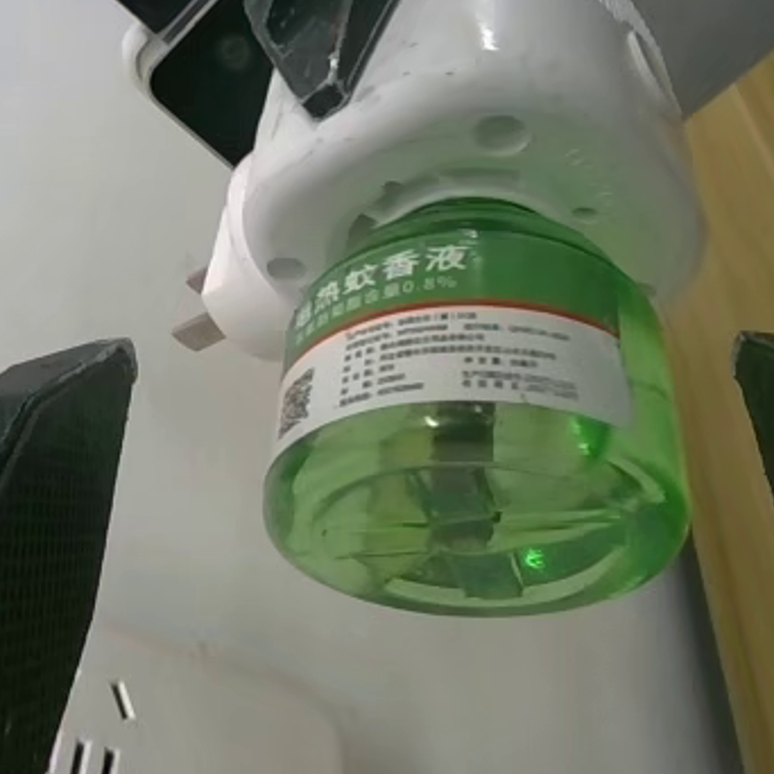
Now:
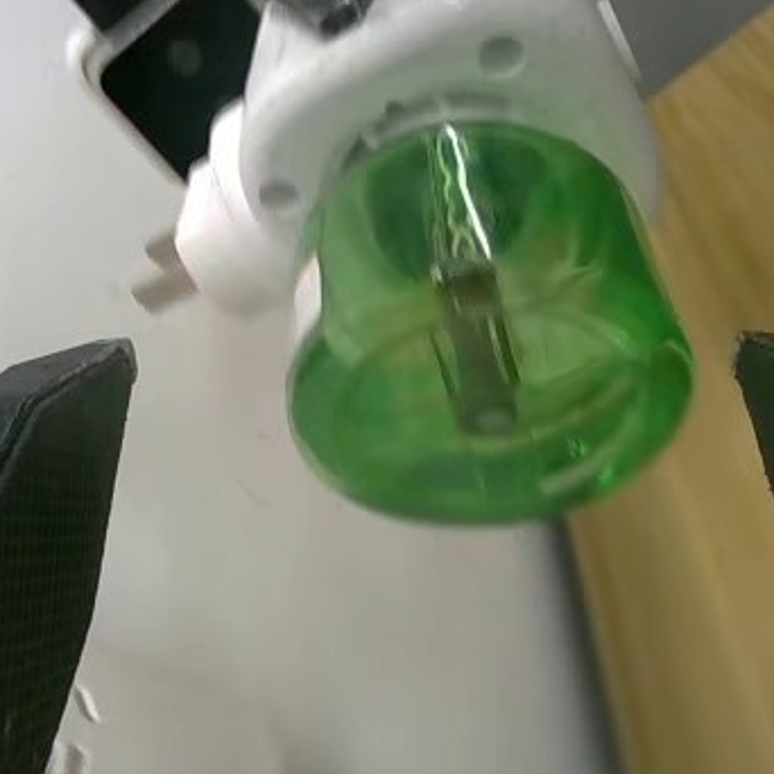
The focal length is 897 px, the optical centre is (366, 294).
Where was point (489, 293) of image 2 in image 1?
moved
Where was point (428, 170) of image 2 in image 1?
moved
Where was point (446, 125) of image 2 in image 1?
moved
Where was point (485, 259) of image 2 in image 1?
moved
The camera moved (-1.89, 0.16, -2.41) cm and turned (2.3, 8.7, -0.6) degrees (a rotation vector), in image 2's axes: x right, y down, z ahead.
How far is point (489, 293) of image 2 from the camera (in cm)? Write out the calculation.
In image 1: it moved, so can't triangulate
Estimated depth: about 9.4 cm
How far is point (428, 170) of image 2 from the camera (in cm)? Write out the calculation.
In image 1: it moved, so can't triangulate
Estimated depth: about 10.2 cm
